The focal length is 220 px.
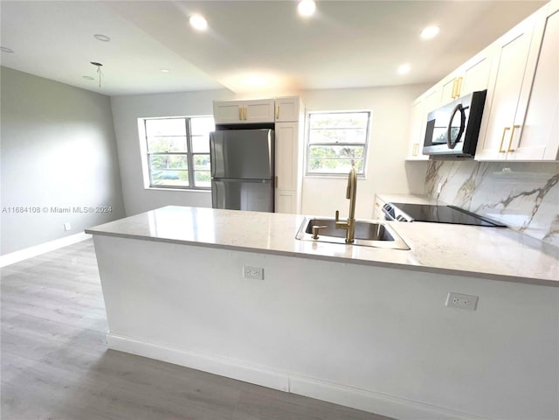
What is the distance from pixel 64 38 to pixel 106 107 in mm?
2280

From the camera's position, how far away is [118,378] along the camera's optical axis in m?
1.44

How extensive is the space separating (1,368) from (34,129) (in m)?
3.12

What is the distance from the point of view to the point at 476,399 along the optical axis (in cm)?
112

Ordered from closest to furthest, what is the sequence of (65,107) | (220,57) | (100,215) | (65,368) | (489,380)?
(489,380) → (65,368) → (220,57) → (65,107) → (100,215)

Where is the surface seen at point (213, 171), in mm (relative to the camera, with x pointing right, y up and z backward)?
(-927, 546, -3119)

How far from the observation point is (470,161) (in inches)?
84.4

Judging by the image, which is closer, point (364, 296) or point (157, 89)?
point (364, 296)

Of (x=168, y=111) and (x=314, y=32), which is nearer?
(x=314, y=32)

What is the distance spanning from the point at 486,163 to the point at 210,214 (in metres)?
2.43

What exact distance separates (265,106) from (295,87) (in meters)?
0.59

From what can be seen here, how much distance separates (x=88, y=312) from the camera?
2.06 m

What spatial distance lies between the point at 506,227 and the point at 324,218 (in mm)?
1308

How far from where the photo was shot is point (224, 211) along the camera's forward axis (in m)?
1.95

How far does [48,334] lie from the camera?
1.80 metres

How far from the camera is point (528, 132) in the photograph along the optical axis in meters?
1.19

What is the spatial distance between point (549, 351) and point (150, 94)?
535 centimetres

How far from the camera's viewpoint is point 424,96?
2.55m

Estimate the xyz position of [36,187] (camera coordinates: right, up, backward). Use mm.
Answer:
(-3480, 319, -3176)

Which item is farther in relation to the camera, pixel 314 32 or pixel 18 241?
pixel 18 241

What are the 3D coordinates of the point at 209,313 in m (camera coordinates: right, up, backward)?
(-0.45, -0.66, -1.42)

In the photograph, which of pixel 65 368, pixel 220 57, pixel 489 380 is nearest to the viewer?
pixel 489 380

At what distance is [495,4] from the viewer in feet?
4.69
